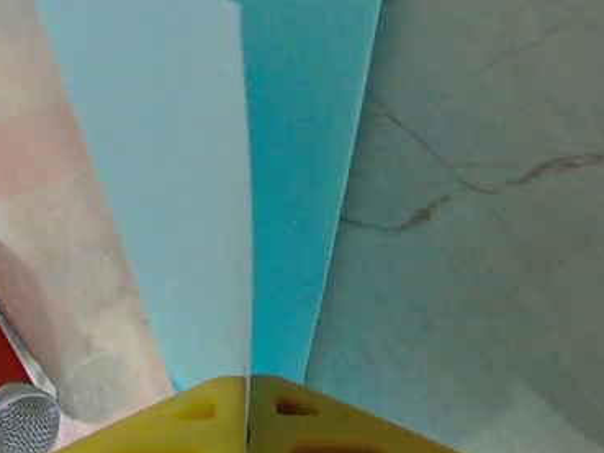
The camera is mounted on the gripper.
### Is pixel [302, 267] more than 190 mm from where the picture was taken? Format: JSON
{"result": false}

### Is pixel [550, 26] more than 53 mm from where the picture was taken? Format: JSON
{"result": true}

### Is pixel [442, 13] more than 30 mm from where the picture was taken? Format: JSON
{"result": true}

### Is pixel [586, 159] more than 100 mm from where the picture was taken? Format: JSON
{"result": false}

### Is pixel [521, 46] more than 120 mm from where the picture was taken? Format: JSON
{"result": false}

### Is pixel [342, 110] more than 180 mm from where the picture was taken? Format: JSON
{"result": false}

